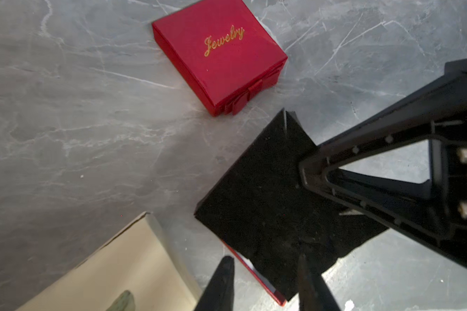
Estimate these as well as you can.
the small red box @ (213, 39) z-depth - 0.204 metres
the small red box @ (213, 39) width across - 0.085 metres
